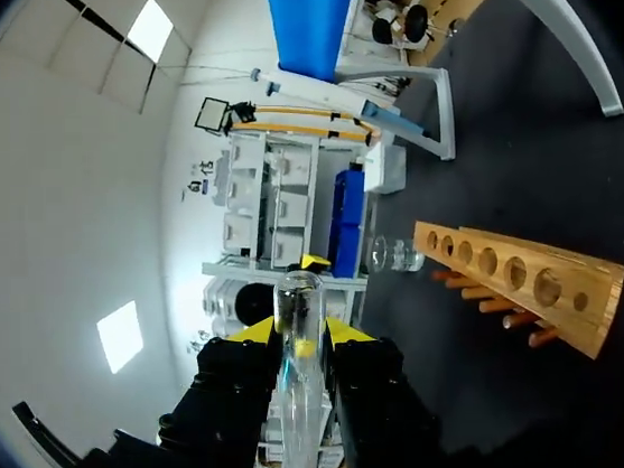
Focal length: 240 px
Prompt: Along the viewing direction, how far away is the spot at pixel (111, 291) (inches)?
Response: I'd estimate 60.8 in.

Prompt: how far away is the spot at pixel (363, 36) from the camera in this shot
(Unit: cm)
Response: I'd estimate 192.2 cm.

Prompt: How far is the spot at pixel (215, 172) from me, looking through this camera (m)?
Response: Looks like 2.287 m.

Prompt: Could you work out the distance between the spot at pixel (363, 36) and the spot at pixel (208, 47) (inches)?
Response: About 74.8 in, straight-line.

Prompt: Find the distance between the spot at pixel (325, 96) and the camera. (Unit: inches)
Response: Approximately 9.4 in.

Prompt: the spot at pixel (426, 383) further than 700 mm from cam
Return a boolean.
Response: false

